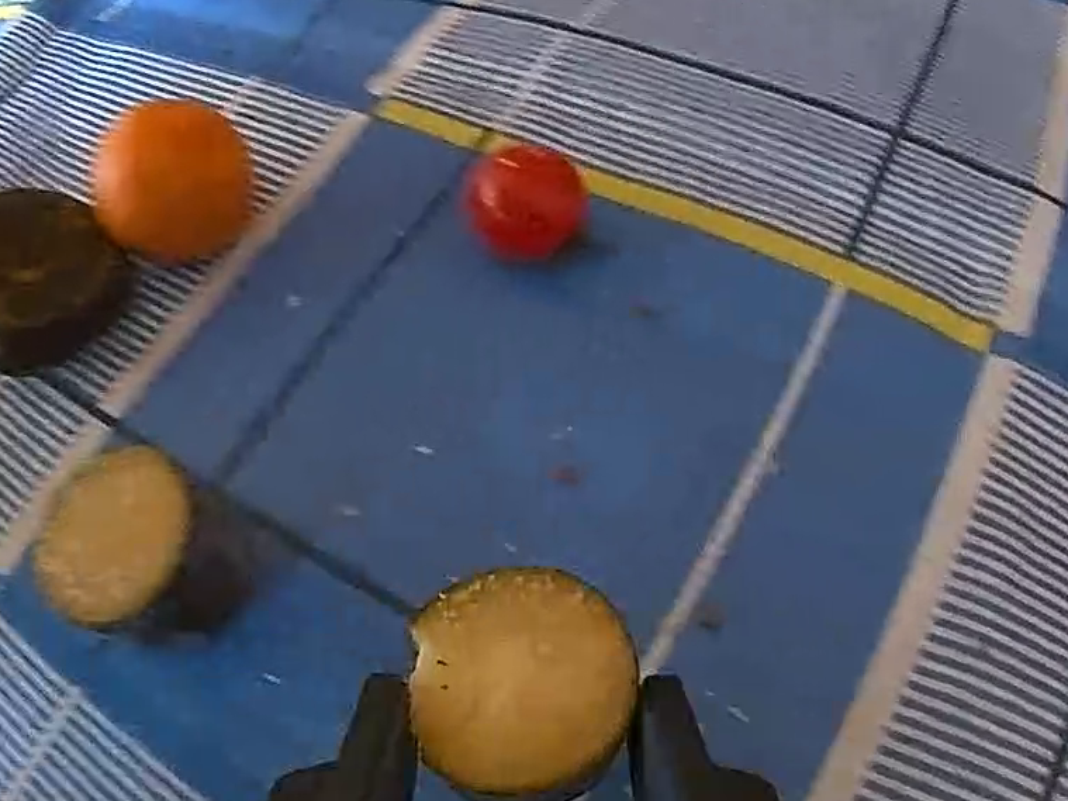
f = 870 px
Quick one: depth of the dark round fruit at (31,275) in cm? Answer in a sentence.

From where the picture was taken, the dark round fruit at (31,275) is about 17.6cm away.

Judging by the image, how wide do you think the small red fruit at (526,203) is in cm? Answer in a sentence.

From the image, the width of the small red fruit at (526,203) is estimated at 2.7cm.

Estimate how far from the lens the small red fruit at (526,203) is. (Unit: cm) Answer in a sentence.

In this image, the depth of the small red fruit at (526,203) is roughly 17.8cm.

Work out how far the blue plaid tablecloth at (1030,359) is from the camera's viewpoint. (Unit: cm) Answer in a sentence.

From the lens, the blue plaid tablecloth is about 16.3cm away.

